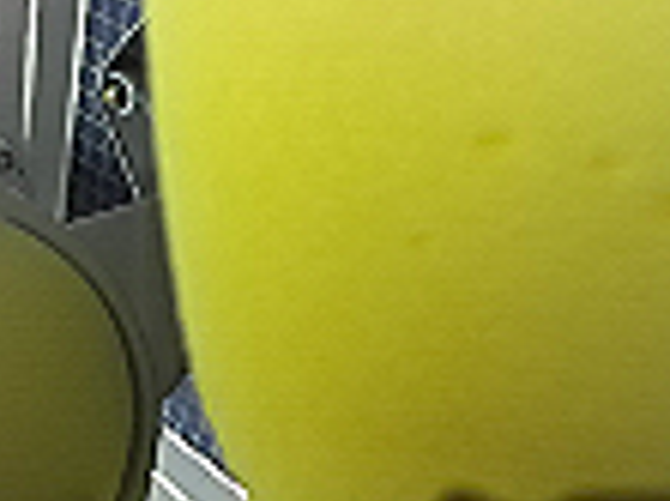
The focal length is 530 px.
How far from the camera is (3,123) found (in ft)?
3.148

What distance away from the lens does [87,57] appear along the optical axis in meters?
1.063

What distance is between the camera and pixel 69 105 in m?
1.094

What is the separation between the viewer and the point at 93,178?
1.161 m

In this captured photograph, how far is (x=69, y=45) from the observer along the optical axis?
102.6 centimetres

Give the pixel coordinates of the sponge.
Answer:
(479, 238)

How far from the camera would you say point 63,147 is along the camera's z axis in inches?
44.40

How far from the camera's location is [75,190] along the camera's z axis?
1.193 metres
